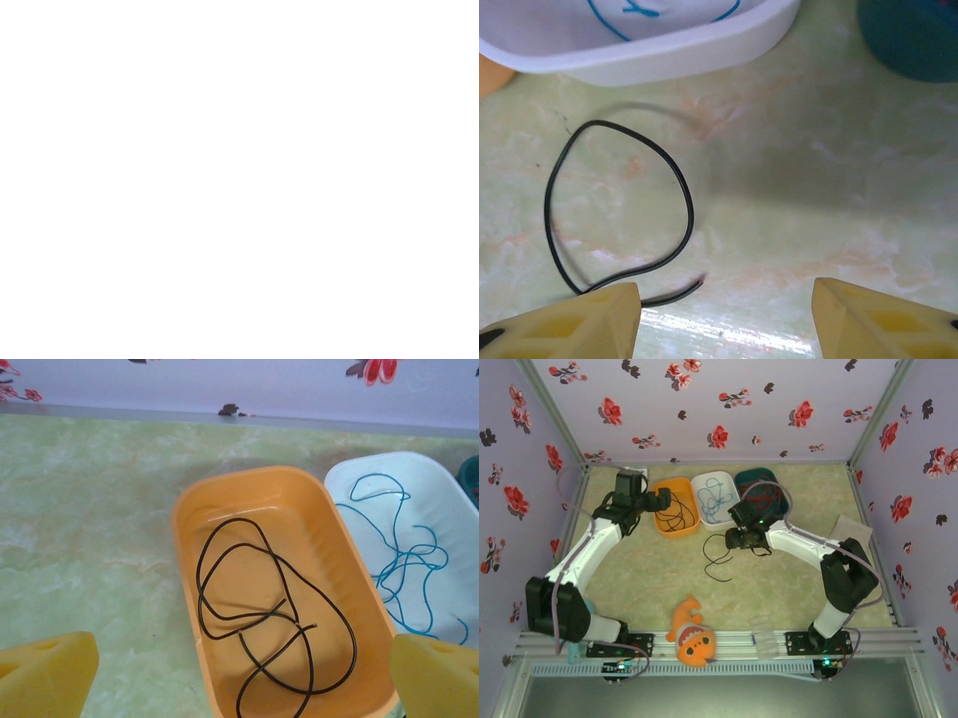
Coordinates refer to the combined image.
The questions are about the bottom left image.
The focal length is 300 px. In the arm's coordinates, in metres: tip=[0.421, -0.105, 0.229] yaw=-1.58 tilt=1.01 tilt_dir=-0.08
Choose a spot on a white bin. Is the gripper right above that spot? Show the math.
White bin: at (449, 486)
Spot straight below the gripper: (219, 673)
Error right in the picture ≈ 0.255 m
Error up in the picture ≈ 0.199 m
Picture right, in the arm's axes = (cos(yaw), sin(yaw)) = (cos(-1.58), sin(-1.58)) = (-0.009, -1.000)
Picture up, in the arm's axes = (-sin(yaw), cos(yaw)) = (1.000, -0.009)
Move = error right · picture right + error up · picture up = 0.255 · (-0.009, -1.000) + 0.199 · (1.000, -0.009) = (0.197, -0.257) m
New position = tip + move = (0.421, -0.105) + (0.197, -0.257) = (0.618, -0.362) m
Distance to move = √(0.197² + (-0.257)²) = 0.324 m
Lined up (within 0.02 m)? 0.324 ≥ 0.02, so no
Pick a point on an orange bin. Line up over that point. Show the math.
Orange bin: at (187, 584)
Spot straight below the gripper: (219, 673)
Error right in the picture ≈ -0.033 m
Error up in the picture ≈ 0.065 m
Picture right, in the arm's axes = (cos(yaw), sin(yaw)) = (cos(-1.58), sin(-1.58)) = (-0.009, -1.000)
Picture up, in the arm's axes = (-sin(yaw), cos(yaw)) = (1.000, -0.009)
Move = error right · picture right + error up · picture up = -0.033 · (-0.009, -1.000) + 0.065 · (1.000, -0.009) = (0.065, 0.032) m
New position = tip + move = (0.421, -0.105) + (0.065, 0.032) = (0.486, -0.073) m
Distance to move = √(0.065² + 0.032²) = 0.072 m
Lined up already (within 0.02 m)? 0.072 ≥ 0.02, so no
